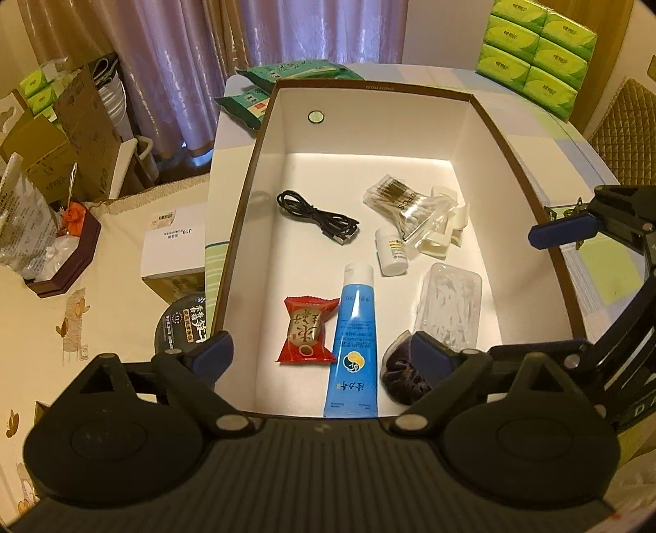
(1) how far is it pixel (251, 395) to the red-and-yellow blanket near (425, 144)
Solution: I can't find the red-and-yellow blanket in this picture.
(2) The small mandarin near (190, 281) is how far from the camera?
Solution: This image doesn't seem to have a small mandarin in it.
